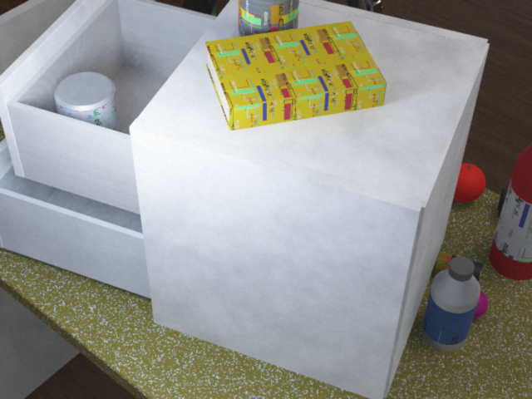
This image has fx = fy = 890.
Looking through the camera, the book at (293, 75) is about 96.5 centimetres away.
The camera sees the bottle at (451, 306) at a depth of 110.5 centimetres.
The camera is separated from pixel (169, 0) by 315.9 centimetres.
